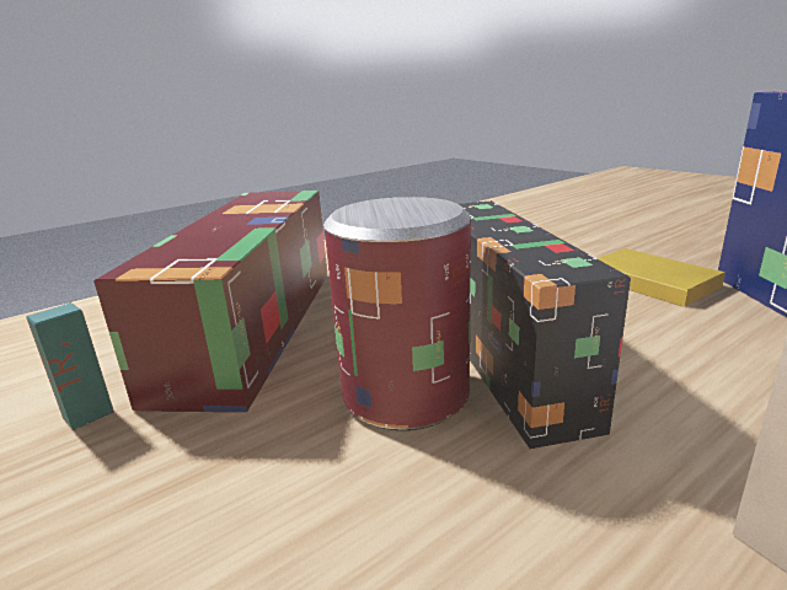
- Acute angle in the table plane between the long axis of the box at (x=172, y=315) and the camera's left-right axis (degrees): 85°
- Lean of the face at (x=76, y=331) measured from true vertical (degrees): 0°
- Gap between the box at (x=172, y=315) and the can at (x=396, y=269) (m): 0.052 meters
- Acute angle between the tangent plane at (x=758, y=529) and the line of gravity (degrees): 0°
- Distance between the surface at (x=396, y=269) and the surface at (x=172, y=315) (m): 0.127 meters
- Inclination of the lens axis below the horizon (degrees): 23°
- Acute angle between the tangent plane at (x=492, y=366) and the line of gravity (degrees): 0°
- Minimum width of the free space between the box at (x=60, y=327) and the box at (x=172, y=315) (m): 0.011 meters
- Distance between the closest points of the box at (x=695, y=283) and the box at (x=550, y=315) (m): 0.109 meters
